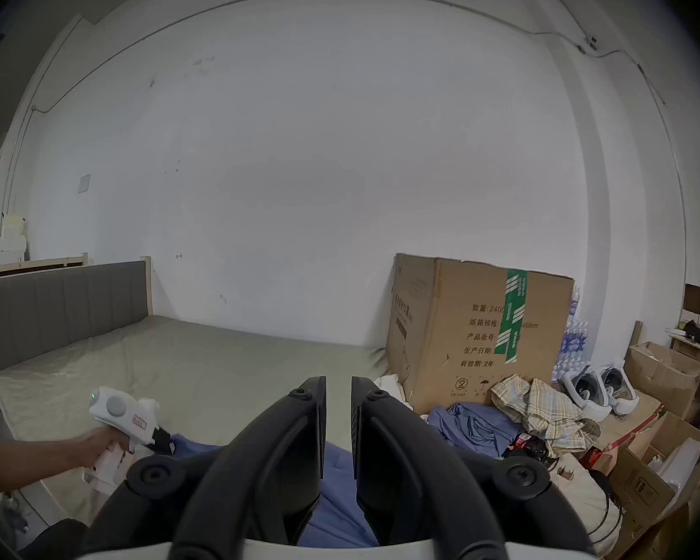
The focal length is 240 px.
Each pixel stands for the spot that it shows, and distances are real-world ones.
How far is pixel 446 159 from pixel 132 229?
1.996 meters

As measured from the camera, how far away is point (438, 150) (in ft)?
3.614

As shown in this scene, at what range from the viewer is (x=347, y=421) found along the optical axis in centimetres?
61.7

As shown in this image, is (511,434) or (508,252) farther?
(508,252)

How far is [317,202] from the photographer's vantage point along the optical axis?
115.4 cm

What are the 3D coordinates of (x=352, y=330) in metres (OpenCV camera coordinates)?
(0.014, 0.260, 1.228)

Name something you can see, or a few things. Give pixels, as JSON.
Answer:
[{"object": "shirt", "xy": [335, 510]}]

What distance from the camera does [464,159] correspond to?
1.104 meters

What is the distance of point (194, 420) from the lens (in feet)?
1.610

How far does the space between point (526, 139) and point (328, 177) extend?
1.241m

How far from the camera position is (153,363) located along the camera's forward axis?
2.294 feet

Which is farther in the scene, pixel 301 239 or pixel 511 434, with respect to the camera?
pixel 301 239

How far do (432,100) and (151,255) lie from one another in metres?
1.926

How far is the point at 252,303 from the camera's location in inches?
48.06

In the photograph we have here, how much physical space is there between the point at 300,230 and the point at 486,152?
110.9cm

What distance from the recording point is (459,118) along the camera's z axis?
106.9 centimetres

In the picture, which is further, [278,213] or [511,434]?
[278,213]

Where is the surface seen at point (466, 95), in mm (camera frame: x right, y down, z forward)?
(695, -1074, 1043)
